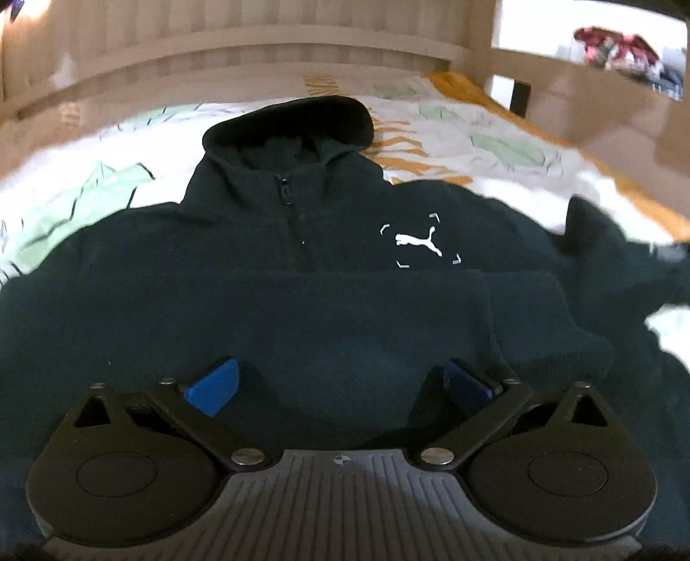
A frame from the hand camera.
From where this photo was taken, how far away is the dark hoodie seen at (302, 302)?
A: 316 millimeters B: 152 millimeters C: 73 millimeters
B

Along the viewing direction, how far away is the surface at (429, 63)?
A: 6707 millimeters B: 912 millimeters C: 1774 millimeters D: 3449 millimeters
B

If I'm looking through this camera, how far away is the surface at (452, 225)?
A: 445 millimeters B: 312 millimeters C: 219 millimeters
C

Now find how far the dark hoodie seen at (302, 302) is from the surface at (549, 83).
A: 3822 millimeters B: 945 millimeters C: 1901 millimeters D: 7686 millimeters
B

